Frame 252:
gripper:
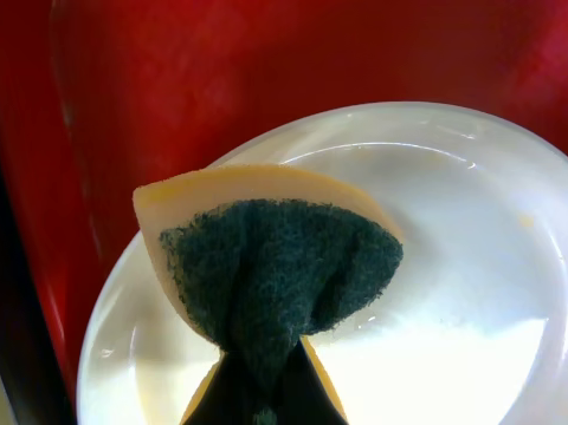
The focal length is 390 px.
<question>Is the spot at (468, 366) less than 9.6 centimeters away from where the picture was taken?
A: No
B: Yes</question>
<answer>A</answer>
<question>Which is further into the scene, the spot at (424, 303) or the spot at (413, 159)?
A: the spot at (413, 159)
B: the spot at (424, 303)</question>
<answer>B</answer>
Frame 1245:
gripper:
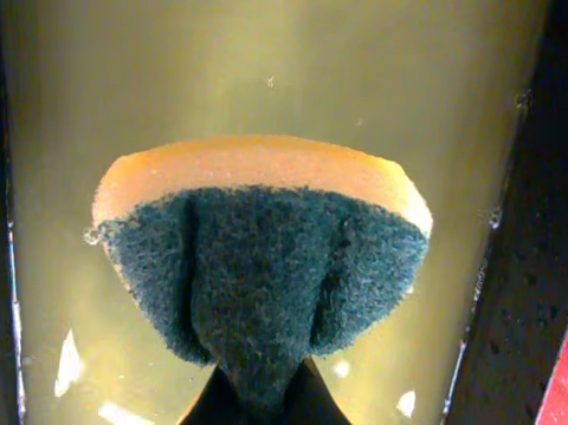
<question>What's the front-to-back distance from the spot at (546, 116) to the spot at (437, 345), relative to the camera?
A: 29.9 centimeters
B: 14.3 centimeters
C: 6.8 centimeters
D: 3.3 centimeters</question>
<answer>D</answer>
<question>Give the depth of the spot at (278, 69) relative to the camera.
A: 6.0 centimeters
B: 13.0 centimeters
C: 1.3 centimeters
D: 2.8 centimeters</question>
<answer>B</answer>
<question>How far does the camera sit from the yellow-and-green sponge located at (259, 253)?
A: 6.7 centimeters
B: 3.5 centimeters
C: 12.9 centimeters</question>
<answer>A</answer>
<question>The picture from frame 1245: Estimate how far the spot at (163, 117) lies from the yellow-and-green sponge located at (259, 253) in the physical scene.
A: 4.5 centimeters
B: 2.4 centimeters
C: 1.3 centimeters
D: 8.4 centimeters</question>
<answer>D</answer>
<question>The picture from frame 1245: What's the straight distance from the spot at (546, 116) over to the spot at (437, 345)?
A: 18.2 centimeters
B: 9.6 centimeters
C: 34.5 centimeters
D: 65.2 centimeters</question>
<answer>B</answer>
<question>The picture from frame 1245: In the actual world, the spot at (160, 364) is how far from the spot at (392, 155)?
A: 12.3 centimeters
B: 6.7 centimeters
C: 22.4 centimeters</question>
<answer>A</answer>
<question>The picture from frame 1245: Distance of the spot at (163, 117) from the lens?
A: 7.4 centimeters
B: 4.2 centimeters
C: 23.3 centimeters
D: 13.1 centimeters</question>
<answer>D</answer>
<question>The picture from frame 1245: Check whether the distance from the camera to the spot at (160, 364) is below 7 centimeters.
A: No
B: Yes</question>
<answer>A</answer>
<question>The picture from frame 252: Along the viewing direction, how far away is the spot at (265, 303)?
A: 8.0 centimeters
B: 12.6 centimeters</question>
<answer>A</answer>
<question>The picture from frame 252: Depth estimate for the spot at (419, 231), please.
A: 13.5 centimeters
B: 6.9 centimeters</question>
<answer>A</answer>
